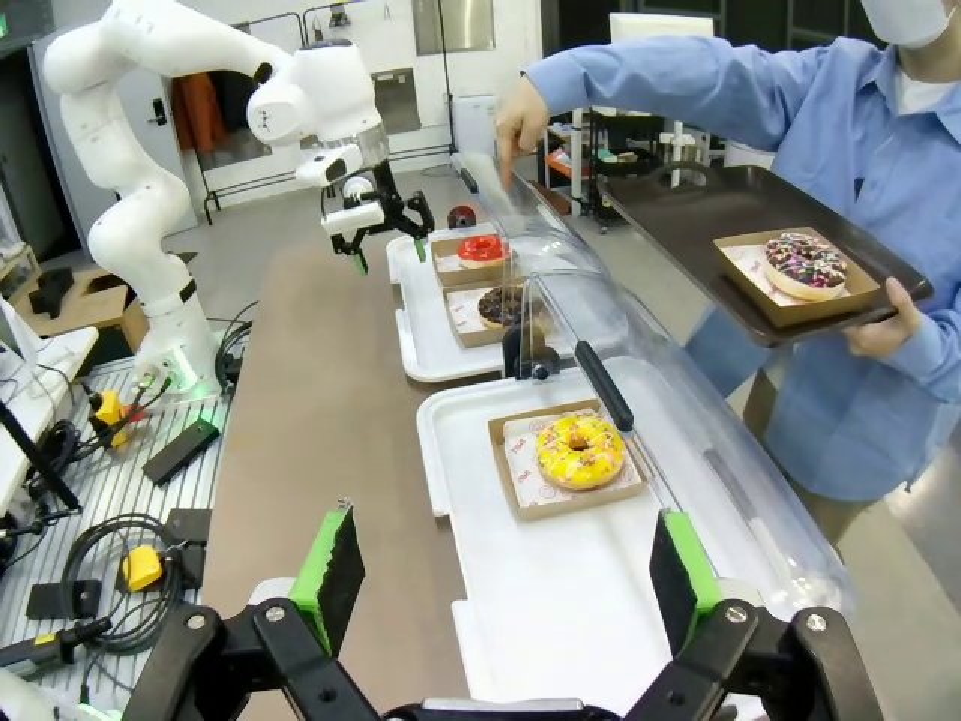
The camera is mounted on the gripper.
> How wide is the yellow donut, for grasping purposes?
Options: 48mm | 26mm | 89mm | 167mm
89mm
